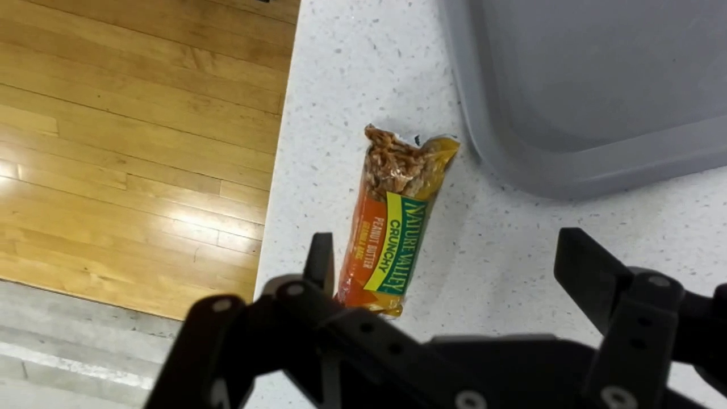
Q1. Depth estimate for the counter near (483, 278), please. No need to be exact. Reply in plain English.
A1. Close to 27 cm.

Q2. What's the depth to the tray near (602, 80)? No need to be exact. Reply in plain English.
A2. Somewhere near 21 cm.

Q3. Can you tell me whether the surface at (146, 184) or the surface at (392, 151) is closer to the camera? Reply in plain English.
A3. The surface at (392, 151) is closest.

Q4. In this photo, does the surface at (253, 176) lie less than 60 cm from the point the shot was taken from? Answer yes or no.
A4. no

